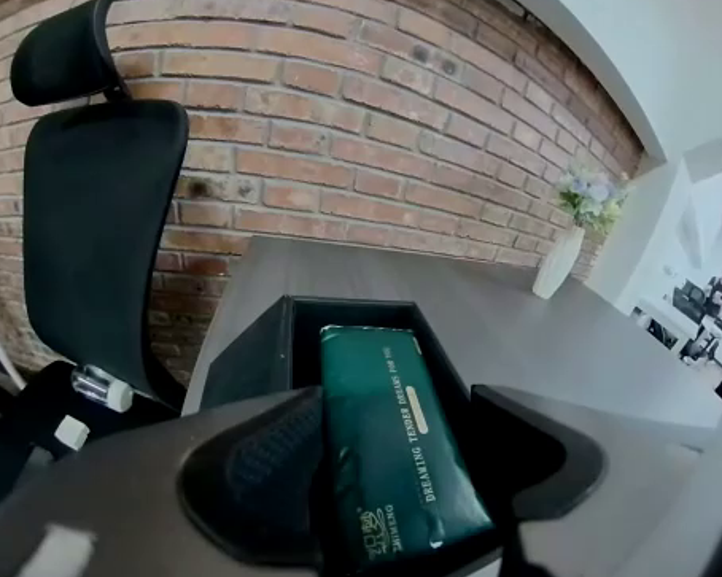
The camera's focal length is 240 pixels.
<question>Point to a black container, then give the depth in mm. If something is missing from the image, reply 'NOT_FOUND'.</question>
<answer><260, 345>, 174 mm</answer>
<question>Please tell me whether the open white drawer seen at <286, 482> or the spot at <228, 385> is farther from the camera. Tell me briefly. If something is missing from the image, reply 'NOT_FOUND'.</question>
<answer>NOT_FOUND</answer>
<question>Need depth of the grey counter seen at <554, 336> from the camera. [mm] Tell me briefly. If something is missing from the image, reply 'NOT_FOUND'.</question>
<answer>Its depth is about 391 mm.</answer>
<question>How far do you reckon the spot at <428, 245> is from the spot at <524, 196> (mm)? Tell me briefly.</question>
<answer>The distance is about 329 mm.</answer>
